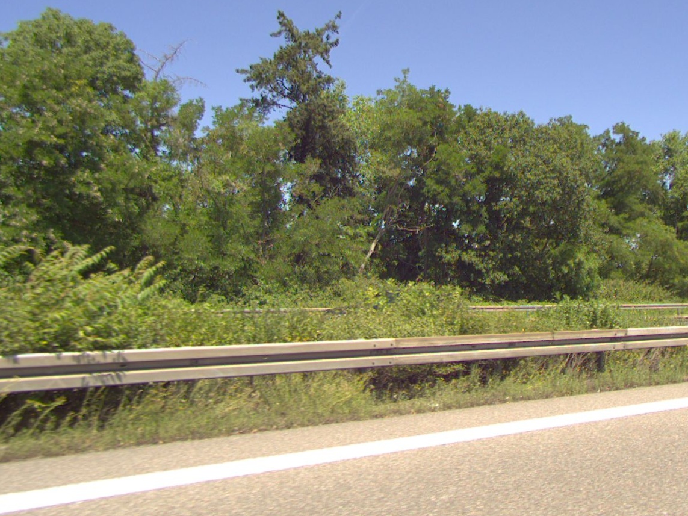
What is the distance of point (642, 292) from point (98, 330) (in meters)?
48.4

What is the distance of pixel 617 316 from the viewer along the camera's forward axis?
9.57 metres

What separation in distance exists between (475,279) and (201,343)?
3575cm

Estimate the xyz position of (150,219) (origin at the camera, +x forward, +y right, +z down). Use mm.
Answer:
(30438, -9608, -1850)

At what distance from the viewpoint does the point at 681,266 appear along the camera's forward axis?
1949 inches

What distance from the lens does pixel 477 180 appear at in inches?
1476

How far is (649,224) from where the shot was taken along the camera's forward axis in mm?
47857

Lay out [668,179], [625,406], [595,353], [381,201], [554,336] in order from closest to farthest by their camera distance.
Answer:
[625,406], [554,336], [595,353], [381,201], [668,179]

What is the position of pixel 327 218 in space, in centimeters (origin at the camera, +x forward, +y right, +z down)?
(3483, -91, -223)

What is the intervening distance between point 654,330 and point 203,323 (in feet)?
22.3

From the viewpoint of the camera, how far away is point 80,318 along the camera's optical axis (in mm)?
5253

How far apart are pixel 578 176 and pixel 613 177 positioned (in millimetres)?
20005

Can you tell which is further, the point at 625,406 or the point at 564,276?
the point at 564,276

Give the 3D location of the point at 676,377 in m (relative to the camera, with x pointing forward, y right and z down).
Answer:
(8.04, 4.71, 1.63)

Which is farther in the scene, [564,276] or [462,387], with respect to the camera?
[564,276]

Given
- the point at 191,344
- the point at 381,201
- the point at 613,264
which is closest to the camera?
the point at 191,344

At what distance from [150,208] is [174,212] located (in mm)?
2063

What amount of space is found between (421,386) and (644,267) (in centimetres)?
5010

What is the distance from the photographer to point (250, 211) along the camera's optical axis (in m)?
35.4

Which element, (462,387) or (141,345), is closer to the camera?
(141,345)

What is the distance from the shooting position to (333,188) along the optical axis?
4193 cm

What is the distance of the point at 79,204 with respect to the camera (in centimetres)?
3061

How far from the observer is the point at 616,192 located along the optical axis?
5161cm
